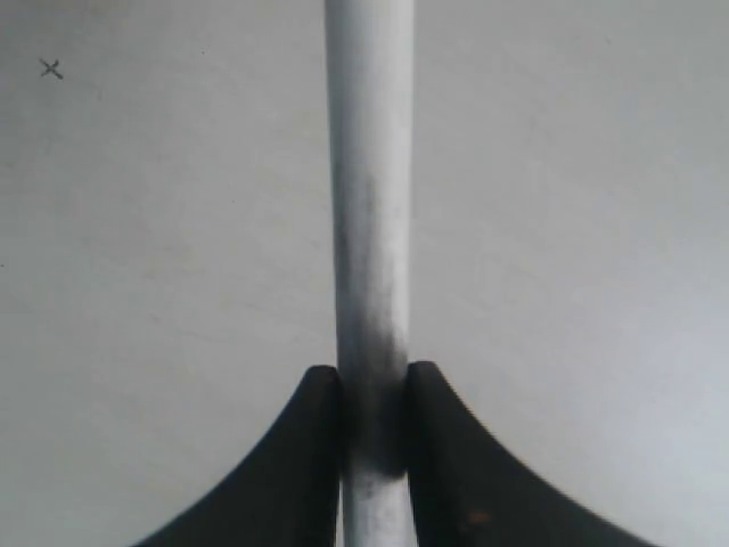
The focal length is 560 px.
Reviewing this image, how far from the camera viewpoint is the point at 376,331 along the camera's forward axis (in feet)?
0.316

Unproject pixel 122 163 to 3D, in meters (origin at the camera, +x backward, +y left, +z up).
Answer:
(-0.221, 0.094, 0.034)

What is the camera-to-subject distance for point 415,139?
217 millimetres

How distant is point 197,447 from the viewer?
9.99 inches

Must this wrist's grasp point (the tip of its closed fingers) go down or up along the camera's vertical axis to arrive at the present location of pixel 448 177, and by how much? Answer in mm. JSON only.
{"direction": "up", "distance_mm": 63}

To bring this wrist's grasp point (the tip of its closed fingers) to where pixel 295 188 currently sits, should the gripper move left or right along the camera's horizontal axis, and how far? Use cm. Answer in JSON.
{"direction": "left", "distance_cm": 2.8}

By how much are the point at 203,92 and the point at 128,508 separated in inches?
7.56

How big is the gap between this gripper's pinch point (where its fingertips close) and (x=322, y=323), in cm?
11.9

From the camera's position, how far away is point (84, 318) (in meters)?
0.237

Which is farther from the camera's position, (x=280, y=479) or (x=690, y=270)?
(x=690, y=270)

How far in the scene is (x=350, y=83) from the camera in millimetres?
86

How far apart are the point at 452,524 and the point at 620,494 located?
238mm

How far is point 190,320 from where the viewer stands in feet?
0.779

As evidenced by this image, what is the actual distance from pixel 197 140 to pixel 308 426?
15.6 centimetres

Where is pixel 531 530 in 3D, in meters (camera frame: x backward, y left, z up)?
(-0.062, -0.019, -0.031)

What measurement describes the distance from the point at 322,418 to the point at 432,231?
0.469ft

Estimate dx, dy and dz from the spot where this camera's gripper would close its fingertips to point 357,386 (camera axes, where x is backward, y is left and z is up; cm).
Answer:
(2.0, 0.3, 1.0)

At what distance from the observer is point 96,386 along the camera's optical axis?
0.807 ft

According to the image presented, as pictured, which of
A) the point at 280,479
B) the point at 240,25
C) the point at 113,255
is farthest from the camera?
the point at 113,255

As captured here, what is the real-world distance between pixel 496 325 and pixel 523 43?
0.112m

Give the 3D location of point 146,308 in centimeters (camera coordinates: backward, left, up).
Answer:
(-23.6, 9.0, -2.4)

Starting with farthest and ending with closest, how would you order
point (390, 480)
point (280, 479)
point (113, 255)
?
point (113, 255) > point (390, 480) > point (280, 479)

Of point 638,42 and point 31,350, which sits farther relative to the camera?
point 31,350

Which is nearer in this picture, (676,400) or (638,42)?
(638,42)

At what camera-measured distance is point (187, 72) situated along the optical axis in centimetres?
21.1

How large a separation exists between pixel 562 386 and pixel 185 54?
205 millimetres

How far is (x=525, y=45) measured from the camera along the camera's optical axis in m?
0.208
